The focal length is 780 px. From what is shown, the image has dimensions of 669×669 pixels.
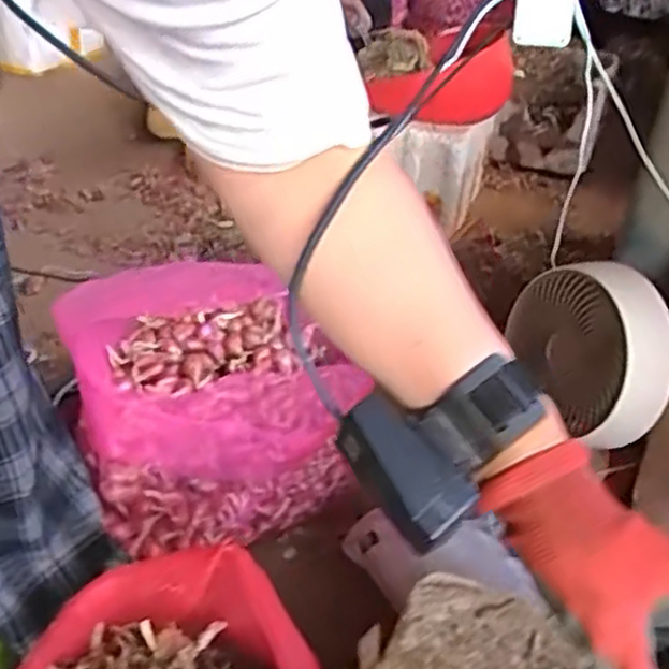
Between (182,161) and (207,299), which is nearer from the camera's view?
(207,299)

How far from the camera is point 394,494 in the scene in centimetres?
34.6

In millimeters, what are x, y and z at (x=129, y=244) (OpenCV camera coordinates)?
(-520, -230, 2007)

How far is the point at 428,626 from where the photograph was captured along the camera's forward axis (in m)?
0.708

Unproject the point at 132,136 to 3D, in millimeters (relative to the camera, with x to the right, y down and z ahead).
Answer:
(-656, -644, 2559)

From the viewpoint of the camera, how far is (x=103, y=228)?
2100 millimetres

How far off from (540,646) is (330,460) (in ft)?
1.835

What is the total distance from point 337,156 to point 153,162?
2138 mm

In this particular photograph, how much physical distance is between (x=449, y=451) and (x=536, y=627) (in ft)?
1.351

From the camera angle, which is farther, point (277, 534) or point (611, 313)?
point (277, 534)

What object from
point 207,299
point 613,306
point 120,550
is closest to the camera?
point 613,306

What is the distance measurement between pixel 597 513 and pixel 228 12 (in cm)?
25.8

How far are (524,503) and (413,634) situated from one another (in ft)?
1.322

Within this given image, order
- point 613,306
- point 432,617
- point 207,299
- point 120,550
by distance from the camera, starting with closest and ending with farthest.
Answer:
1. point 432,617
2. point 613,306
3. point 120,550
4. point 207,299

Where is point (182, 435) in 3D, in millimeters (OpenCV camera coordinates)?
(-197, 131, 1031)

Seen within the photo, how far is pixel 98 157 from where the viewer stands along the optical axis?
7.982 feet

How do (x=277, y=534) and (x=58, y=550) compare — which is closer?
(x=58, y=550)

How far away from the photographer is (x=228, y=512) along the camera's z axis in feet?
3.401

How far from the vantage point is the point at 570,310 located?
3.379 feet

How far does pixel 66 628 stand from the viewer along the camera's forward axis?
0.767 meters

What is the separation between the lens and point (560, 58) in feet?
7.866

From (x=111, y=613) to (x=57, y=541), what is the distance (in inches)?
6.33

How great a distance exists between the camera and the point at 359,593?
1.107m
